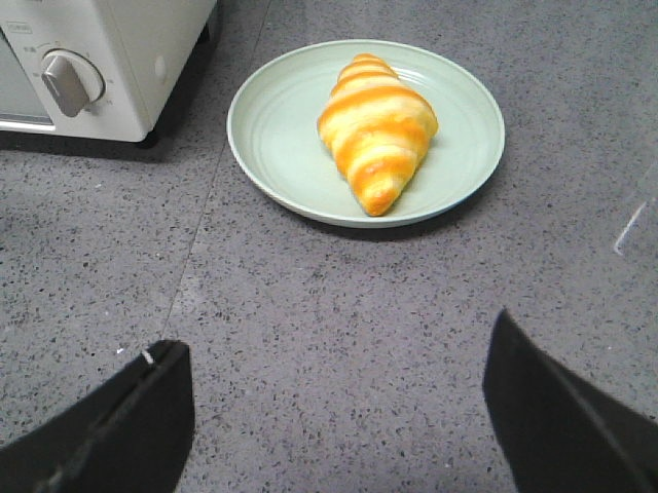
Fingertips to the plate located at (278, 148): how far?
a: 20 centimetres
b: 56 centimetres
c: 28 centimetres
d: 40 centimetres
Answer: c: 28 centimetres
